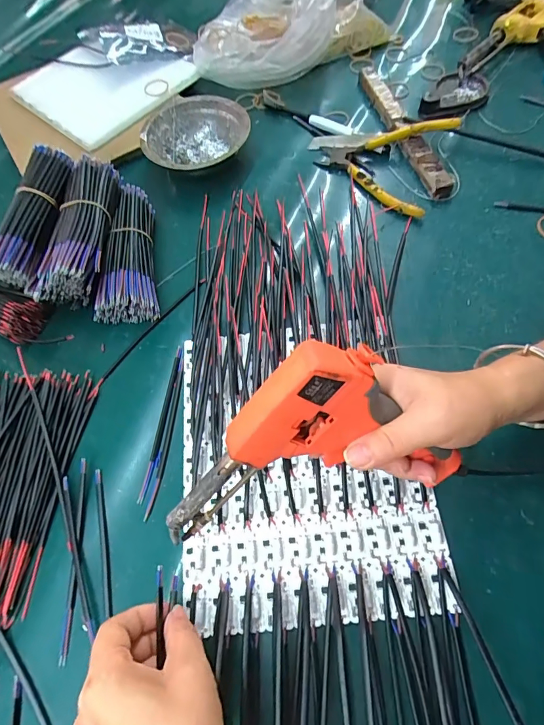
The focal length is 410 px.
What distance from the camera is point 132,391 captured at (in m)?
0.385

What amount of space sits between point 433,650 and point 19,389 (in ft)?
1.292

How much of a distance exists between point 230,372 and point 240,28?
17.83 inches

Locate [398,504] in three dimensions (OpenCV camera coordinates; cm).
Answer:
(9.9, 11.1, 32.3)

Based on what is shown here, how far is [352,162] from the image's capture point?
1.581 ft

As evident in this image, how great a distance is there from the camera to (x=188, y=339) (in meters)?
0.403

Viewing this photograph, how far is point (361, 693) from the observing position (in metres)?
0.273

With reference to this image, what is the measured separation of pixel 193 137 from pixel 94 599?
1.645 feet

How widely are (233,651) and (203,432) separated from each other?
16.0 centimetres

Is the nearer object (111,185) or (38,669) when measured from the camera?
(38,669)

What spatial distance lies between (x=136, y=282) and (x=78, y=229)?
0.226 feet

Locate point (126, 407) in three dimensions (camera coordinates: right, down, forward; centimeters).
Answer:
(-13.3, 4.1, 37.9)

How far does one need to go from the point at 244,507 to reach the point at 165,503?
6.6cm

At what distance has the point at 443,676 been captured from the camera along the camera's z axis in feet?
0.902

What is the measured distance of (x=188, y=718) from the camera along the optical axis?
0.198 metres

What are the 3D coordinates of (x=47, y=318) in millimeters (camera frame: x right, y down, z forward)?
(-229, -45, 422)

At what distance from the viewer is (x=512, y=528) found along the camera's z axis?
1.017 ft

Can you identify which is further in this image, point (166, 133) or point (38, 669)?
point (166, 133)

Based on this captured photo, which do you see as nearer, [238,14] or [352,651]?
[352,651]

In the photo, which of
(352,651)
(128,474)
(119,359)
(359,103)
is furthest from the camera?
(359,103)

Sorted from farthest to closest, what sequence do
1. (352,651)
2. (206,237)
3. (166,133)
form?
(166,133), (206,237), (352,651)

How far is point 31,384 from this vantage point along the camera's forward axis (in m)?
0.373

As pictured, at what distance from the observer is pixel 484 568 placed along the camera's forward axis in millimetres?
298
